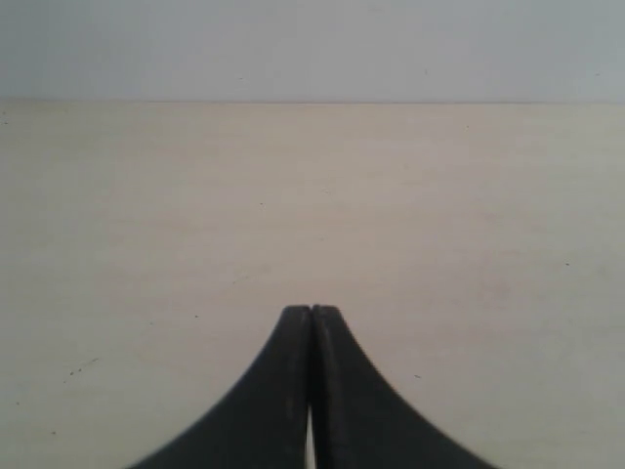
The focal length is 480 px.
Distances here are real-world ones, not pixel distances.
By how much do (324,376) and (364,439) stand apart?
21 millimetres

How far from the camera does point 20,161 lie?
51.4 cm

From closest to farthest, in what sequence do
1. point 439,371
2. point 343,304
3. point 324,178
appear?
point 439,371 < point 343,304 < point 324,178

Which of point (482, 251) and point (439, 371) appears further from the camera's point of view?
point (482, 251)

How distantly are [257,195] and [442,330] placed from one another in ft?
0.728

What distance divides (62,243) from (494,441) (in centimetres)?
35.5

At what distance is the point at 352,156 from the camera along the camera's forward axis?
0.548 meters

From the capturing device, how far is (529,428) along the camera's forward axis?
28.6cm

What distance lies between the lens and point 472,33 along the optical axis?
63.1 cm

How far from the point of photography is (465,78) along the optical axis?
666mm

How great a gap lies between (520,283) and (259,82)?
42.1 cm

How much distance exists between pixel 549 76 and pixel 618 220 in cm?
29.0

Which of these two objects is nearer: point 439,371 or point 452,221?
point 439,371

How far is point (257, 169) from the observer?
1.701 feet

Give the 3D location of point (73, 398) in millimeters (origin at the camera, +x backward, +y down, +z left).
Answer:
(-292, 111, 142)

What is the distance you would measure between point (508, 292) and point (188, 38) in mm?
475

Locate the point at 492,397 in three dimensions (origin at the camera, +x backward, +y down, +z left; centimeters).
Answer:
(-30.2, 11.5, -11.3)

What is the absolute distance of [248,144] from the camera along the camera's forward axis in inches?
22.29

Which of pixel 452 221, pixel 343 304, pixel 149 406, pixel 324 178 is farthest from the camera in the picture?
pixel 324 178

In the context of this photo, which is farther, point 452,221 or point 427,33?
point 427,33

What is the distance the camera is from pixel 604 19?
63.3 cm

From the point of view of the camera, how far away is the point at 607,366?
32.4 cm

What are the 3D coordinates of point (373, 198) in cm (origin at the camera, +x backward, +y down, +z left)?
(-47.8, -1.4, -6.2)
